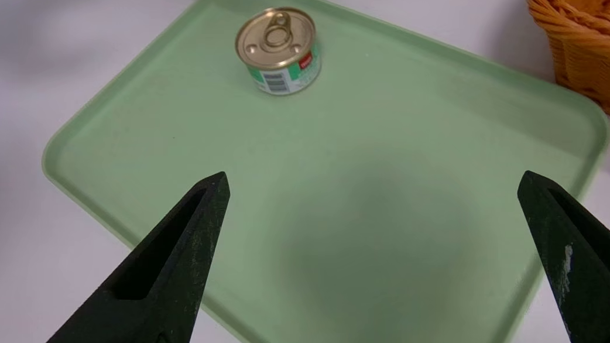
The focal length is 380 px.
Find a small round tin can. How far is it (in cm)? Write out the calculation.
Pixel: (275, 40)
Edge pixels: (259, 13), (306, 86)
Apparent size = sqrt((306 - 259)^2 + (86 - 13)^2) = 87 px
Real size: about 7.3 cm
Depth = focal length * real size / apparent size = 380 * 7.3 / 87 = 31.9 cm
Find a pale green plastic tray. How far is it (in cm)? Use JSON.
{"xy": [374, 277], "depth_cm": 24.6}
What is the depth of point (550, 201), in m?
0.100
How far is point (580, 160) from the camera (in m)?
0.259
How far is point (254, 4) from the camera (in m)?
0.377
